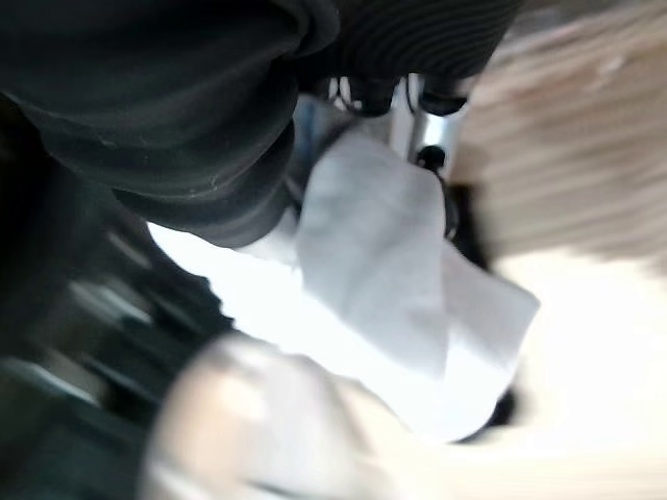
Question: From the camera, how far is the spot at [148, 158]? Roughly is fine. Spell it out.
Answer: Six centimetres.

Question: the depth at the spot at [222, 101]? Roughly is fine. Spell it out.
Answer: Six centimetres.

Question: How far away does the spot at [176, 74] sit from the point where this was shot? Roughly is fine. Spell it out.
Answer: Five centimetres.

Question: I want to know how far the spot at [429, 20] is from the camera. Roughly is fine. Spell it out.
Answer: Eight centimetres.

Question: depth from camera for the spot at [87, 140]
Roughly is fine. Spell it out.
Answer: Seven centimetres.

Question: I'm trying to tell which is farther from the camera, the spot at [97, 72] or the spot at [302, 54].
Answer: The spot at [302, 54].

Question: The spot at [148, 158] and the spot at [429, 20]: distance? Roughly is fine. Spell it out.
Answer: Seven centimetres.

